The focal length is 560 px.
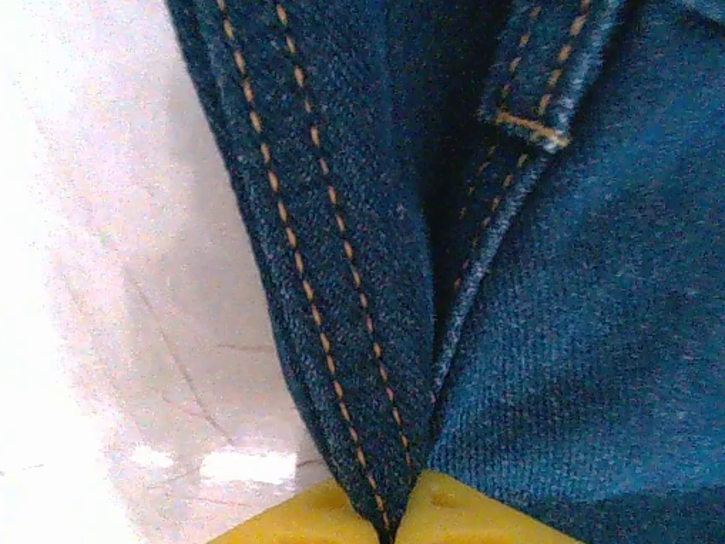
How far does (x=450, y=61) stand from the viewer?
0.310 feet

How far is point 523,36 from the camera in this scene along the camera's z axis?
91mm

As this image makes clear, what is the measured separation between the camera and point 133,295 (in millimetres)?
104

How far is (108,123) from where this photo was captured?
0.097 m

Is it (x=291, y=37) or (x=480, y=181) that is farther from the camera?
(x=480, y=181)

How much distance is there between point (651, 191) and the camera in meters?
0.100

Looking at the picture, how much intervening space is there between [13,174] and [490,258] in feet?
0.269

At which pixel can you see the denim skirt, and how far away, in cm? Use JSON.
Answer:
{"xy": [348, 281], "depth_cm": 7.5}

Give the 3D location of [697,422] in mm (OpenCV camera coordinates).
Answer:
(66, 30, 107)

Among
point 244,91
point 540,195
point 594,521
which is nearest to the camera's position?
point 244,91

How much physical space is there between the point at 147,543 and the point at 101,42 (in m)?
0.097

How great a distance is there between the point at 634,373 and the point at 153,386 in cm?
9.3

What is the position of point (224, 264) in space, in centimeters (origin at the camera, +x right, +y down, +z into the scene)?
(-2.6, -0.1, 10.6)

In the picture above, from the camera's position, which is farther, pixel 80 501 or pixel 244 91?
pixel 80 501

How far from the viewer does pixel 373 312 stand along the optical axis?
0.250 ft

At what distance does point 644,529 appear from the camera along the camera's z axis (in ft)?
0.389

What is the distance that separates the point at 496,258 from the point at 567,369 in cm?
2.6

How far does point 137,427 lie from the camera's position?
11.0cm
